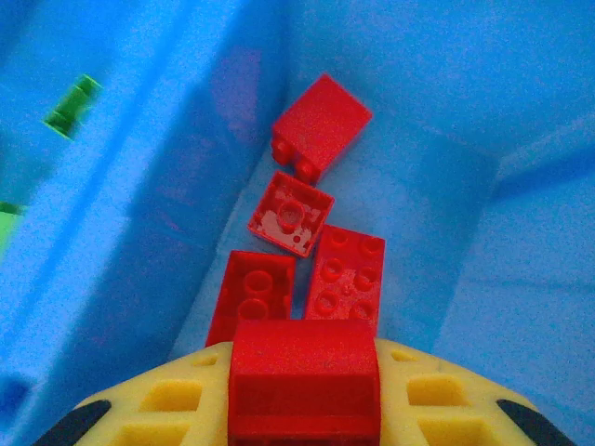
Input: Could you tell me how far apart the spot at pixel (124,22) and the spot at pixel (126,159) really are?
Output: That's roughly 167 mm.
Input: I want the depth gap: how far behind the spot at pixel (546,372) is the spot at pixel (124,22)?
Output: by 86 mm
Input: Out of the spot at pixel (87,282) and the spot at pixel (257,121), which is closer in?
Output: I'd say the spot at pixel (87,282).
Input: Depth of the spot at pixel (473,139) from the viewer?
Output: About 197 mm.
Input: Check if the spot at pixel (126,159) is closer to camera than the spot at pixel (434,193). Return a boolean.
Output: true
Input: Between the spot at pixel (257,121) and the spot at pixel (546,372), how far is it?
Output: My estimate is 144 mm.
